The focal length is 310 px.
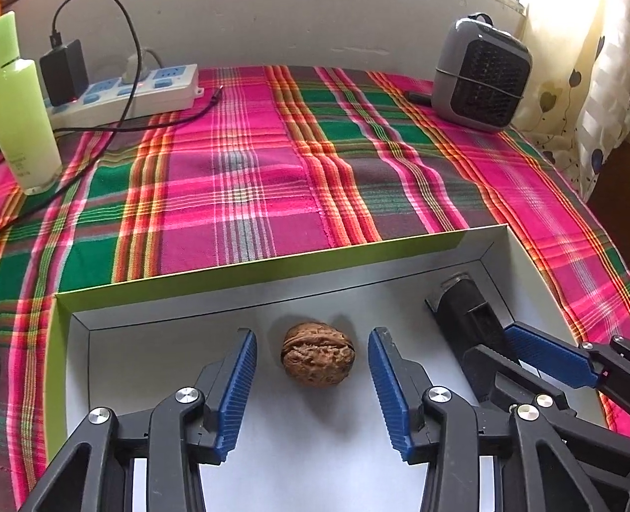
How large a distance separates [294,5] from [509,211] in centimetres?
40.5

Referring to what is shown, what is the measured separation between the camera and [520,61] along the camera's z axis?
233mm

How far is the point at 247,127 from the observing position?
0.238 meters

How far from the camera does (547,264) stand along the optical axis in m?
0.194

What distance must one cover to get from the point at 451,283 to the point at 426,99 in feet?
0.931

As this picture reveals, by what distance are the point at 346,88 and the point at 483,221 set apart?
0.738ft

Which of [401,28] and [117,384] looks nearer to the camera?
[117,384]

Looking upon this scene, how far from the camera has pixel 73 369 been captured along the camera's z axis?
96 mm

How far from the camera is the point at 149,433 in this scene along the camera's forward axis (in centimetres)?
6.0

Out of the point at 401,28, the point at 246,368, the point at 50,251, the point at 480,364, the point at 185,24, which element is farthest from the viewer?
the point at 401,28

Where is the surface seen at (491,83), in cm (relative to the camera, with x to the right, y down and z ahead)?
(19.8, -19.4, 26.2)

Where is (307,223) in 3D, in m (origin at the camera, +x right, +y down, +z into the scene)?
(-0.004, -0.019, 0.182)

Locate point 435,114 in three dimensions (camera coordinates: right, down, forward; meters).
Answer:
(0.145, -0.171, 0.322)

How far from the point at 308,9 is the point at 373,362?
47.7 centimetres

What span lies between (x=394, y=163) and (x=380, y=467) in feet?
0.685

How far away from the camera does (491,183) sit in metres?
0.247

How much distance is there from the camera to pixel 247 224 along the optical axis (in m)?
0.175

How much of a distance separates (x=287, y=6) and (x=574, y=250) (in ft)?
1.575

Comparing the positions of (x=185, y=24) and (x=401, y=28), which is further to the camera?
(x=401, y=28)

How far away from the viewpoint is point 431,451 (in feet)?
0.199

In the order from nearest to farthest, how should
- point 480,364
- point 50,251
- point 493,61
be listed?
point 480,364 < point 50,251 < point 493,61

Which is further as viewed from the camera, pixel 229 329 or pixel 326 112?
pixel 326 112

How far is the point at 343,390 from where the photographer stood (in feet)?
0.412
